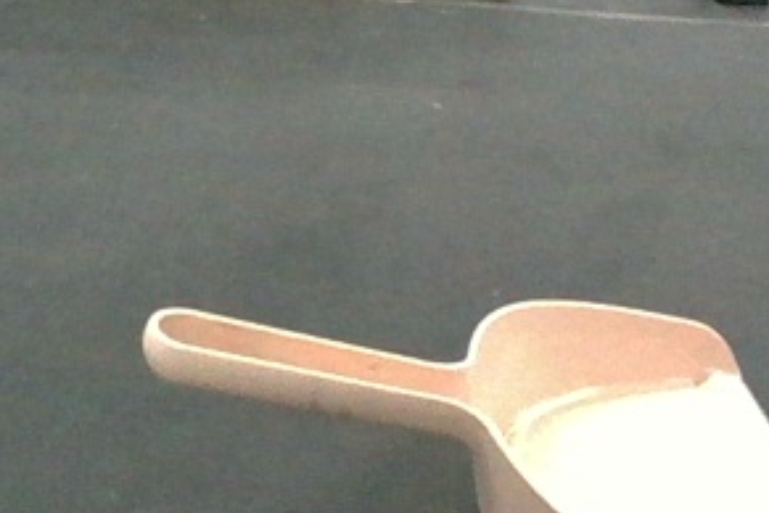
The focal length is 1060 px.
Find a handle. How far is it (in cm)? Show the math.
Position in the image: (218, 353)
Edges: (143, 337), (469, 405)
Size in the image = sqrt((469 - 143)**2 + (405 - 337)**2) = 333 px
Actual size ~ 11.8 cm
Depth = focal length * actual size / size in the image = 1060 * 11.8 / 333 = 37.6 cm
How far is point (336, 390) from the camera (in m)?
0.379
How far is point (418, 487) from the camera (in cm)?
46.6
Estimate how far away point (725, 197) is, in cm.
83.3
